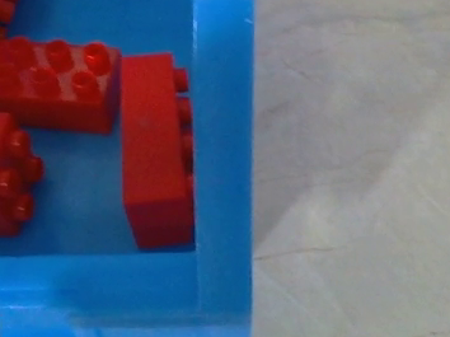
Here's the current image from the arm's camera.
[INFO] offset from gripper axis to the red legos located at (29, 81): Left: 8.3 cm, then up: 0.9 cm.
[INFO] the red legos located at (29, 81) depth from viewpoint: 19.4 cm.
